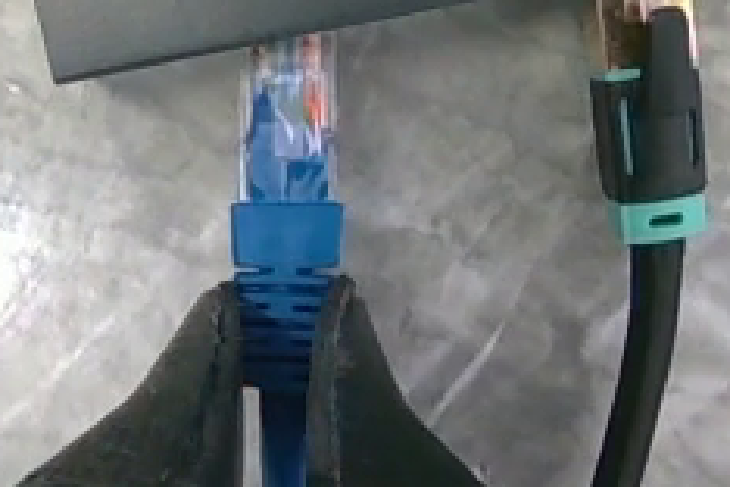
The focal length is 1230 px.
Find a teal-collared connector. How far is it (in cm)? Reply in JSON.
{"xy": [647, 104], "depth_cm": 15.4}
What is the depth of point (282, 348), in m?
0.136
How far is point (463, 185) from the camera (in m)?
0.167
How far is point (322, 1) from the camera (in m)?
0.139
